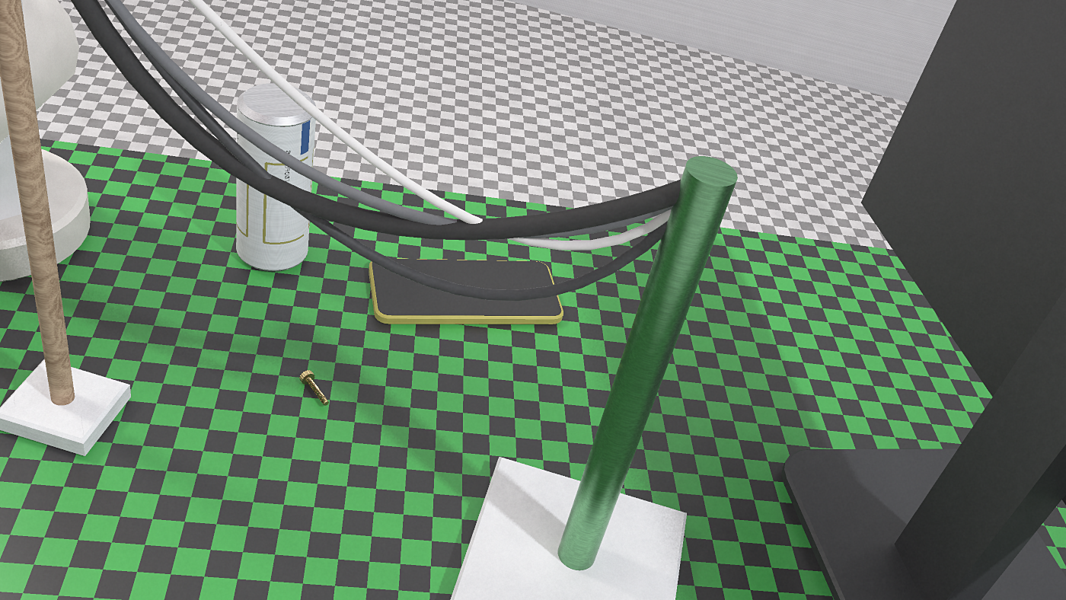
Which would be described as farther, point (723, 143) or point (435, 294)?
point (723, 143)

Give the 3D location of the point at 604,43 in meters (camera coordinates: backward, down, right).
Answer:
(-2.921, -0.725, 0.203)

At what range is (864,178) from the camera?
8.549 ft

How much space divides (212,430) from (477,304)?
220 mm

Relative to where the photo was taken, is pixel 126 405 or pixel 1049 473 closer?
pixel 1049 473

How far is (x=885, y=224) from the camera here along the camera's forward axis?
0.740 metres

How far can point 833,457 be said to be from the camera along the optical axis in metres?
0.723

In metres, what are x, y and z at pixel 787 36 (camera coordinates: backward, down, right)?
(-2.940, -0.749, 0.723)

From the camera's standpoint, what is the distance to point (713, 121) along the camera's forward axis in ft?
8.813

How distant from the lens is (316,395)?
2.266 ft

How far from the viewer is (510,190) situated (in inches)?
89.28

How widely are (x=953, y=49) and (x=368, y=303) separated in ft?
1.442

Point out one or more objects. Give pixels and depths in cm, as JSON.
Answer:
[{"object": "phone", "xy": [452, 309], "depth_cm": 77.0}]

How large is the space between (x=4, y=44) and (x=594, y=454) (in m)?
0.348

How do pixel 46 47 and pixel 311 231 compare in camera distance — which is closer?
pixel 46 47

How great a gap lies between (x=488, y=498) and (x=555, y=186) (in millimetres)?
1725

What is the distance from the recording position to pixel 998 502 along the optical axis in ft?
1.898

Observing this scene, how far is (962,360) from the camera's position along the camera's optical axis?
2.799ft
